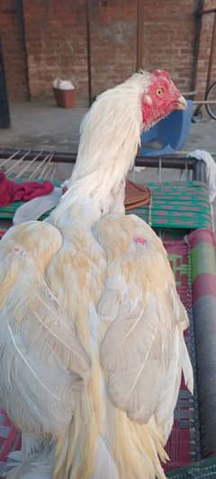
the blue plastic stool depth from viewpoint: 338 cm.
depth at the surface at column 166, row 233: 195 cm.
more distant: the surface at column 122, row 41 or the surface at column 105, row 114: The surface at column 122, row 41.
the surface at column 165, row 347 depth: 109 cm.
